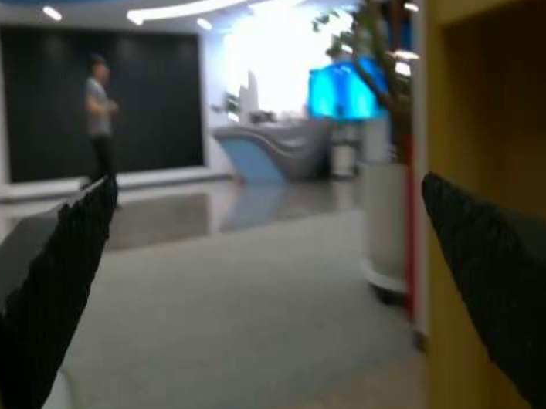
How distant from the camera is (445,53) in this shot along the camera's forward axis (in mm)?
512

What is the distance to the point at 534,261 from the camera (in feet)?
0.271

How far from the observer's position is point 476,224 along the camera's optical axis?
99mm

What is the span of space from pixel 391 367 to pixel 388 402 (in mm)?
196

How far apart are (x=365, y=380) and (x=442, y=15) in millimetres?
1138

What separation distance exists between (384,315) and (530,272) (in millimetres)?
1911

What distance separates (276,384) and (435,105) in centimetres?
107.3

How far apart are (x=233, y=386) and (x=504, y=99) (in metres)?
1.129

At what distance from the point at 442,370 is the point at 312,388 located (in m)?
0.828

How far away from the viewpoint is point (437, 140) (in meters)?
0.547

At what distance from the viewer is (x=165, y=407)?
128.4 cm

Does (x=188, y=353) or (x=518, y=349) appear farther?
(x=188, y=353)

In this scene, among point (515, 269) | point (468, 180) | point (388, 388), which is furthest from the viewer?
point (388, 388)

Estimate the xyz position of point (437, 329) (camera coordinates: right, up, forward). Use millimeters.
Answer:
(253, -145, 607)

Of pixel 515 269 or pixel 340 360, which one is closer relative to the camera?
pixel 515 269

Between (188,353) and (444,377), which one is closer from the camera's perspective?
(444,377)

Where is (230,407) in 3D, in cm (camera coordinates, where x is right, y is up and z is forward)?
(-14.7, -52.0, 128.4)

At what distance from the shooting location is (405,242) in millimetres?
1951

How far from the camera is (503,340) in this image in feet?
0.304

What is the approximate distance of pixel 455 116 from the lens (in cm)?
54.2

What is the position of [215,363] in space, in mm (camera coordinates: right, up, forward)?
(-239, -485, 1530)

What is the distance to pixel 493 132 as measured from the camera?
58.9 cm

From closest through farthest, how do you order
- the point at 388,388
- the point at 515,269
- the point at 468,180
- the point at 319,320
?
the point at 515,269 < the point at 468,180 < the point at 388,388 < the point at 319,320
